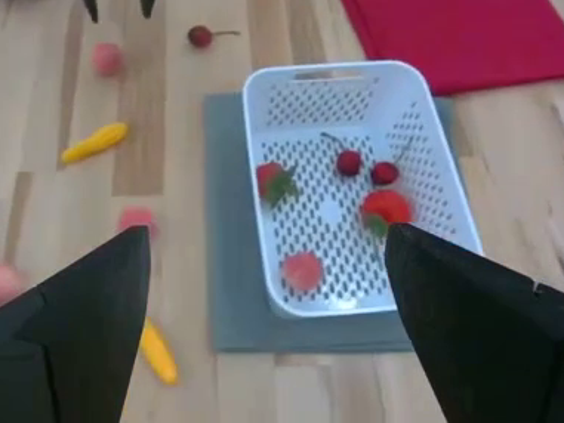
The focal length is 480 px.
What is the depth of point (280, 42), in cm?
51.2
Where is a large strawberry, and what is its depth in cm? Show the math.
Location: (276, 181)
Edge pixels: (270, 162), (279, 201)
Apparent span = sqrt((279 - 270)^2 + (201 - 162)^2) = 40 px
Real span ≈ 3.4 cm
Distance from the camera = focal length * real span / apparent span = 480 * 3.4 / 40 = 40.8 cm
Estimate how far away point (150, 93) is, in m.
0.478
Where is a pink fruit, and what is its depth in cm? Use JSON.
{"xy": [105, 55], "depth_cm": 47.1}
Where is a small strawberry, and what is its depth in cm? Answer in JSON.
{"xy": [385, 173], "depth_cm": 41.8}
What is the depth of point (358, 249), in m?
0.406
